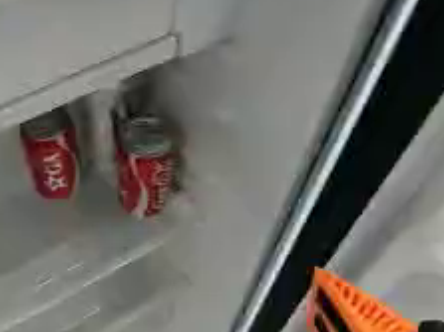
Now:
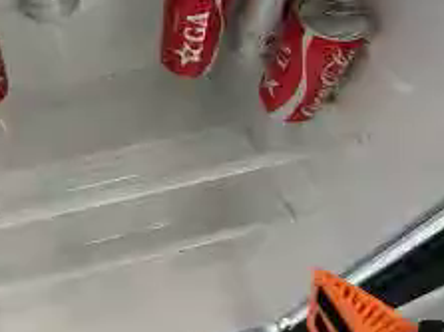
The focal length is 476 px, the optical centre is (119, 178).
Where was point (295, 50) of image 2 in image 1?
[129, 168]
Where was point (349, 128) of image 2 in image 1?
[192, 210]
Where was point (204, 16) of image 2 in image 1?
[56, 156]
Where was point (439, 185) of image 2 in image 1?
[257, 243]
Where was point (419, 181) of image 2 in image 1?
[246, 242]
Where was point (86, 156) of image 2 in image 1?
out of view
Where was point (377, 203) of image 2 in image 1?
[231, 262]
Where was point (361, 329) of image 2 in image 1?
on the gripper
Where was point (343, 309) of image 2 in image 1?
on the gripper
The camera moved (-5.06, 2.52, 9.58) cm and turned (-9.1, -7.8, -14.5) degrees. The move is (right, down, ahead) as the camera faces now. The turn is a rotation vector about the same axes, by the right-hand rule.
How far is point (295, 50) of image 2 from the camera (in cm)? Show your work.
Match in image 1: (129, 168)
Lens distortion: small
With the camera's turn undone = (129, 168) rotated by (9.1, 7.8, 14.5) degrees = (207, 103)
Shift in x = 207 - 295 = -88 px
Pixels from centre = 207 - 119 = 88 px
Depth = (focal length · move right - pixels from centre · move ahead) / shift = (476 · (-5.06) - 88 · 9.58) / (-88) = (-2408.56 - 843.04) / (-88) = -3251.6 / (-88) = 36.9 cm
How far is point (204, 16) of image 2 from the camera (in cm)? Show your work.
Match in image 1: (56, 156)
Lens distortion: small
With the camera's turn undone = (56, 156) rotated by (9.1, 7.8, 14.5) degrees = (137, 73)
Shift in x = 137 - 204 = -67 px
Pixels from centre = 137 - 119 = 18 px
Depth = (focal length · move right - pixels from centre · move ahead) / shift = (476 · (-5.06) - 18 · 9.58) / (-67) = (-2408.56 - 172.44) / (-67) = -2581 / (-67) = 38.5 cm
